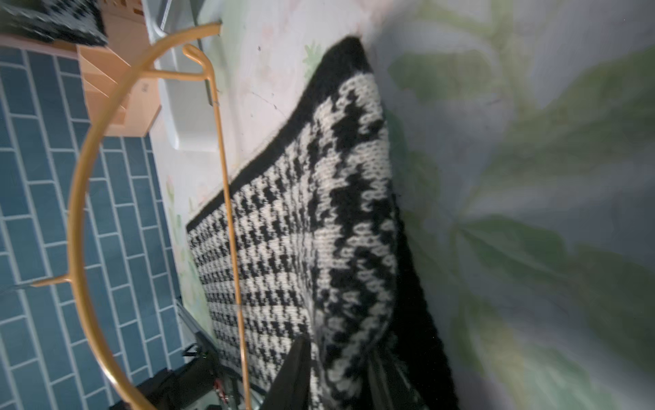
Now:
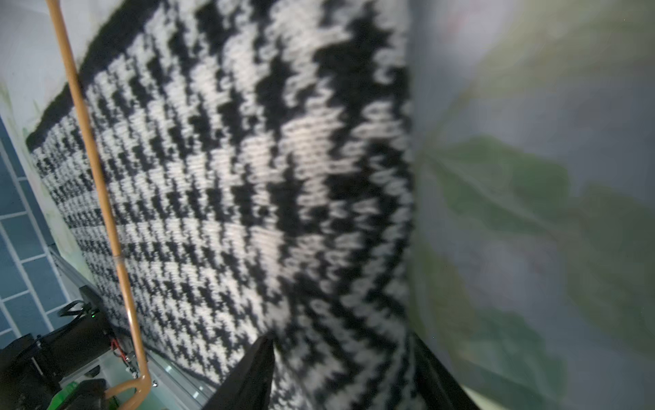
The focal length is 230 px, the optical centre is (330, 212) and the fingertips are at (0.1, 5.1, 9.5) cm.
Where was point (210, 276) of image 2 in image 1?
[308, 317]
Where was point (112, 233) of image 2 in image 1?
[237, 286]
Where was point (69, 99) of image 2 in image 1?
[221, 199]
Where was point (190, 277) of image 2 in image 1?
[291, 317]
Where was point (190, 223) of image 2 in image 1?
[292, 276]
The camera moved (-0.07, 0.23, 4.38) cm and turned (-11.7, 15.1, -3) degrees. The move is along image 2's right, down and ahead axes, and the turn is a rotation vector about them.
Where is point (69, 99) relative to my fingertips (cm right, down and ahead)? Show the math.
Match in image 1: (221, 199)
Lens distortion: small
Without the rotation = (221, 199) rotated by (11.7, -15.1, 3) degrees = (129, 134)
Disparity in x = 129 - 69 = 60 px
Pixels from centre = 129 - 330 = -201 px
Depth = (focal length * move right - pixels from centre * move ahead) / disparity = (230 * (-0.07) - (-201) * 4.38) / 60 = (-16.1 - (-880.38)) / 60 = 864.28 / 60 = 14.4 cm
Right of the camera ≈ -16.4 cm
Down from the camera ≈ -6.6 cm
Offset = (right, down, depth) - fingertips = (-16.4, -6.6, 14.4) - (0.1, 5.1, 9.5) = (-16.5, -11.7, 4.9) cm
Would closing now pinch that exact spot? no
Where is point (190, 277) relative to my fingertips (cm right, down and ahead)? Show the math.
Match in image 1: (291, 317)
Lens distortion: small
Without the rotation = (291, 317) rotated by (11.7, -15.1, 3) degrees = (225, 267)
Disparity in x = 225 - 190 = 35 px
Pixels from centre = 225 - 330 = -105 px
Depth = (focal length * move right - pixels from centre * move ahead) / disparity = (230 * (-0.07) - (-105) * 4.38) / 35 = (-16.1 - (-459.9)) / 35 = 443.8 / 35 = 12.7 cm
Right of the camera ≈ -7.8 cm
Down from the camera ≈ 3.4 cm
Offset = (right, down, depth) - fingertips = (-7.8, 3.4, 12.7) - (0.1, 5.1, 9.5) = (-7.9, -1.7, 3.2) cm
Would closing now pinch that exact spot? no
